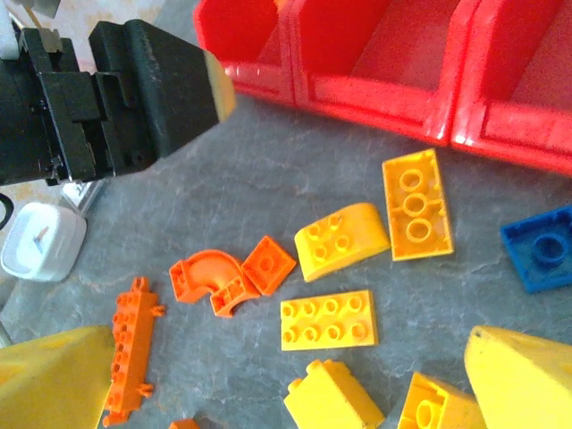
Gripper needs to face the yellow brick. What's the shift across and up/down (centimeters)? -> right: 2.1 cm; down: 9.5 cm
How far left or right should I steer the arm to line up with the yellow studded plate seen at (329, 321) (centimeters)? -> right: 2.5 cm
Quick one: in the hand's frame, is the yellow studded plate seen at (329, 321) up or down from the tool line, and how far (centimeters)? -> down: 8.6 cm
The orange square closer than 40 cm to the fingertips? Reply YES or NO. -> YES
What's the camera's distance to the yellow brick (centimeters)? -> 18.2 cm
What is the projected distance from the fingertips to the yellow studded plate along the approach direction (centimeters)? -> 9.9 cm
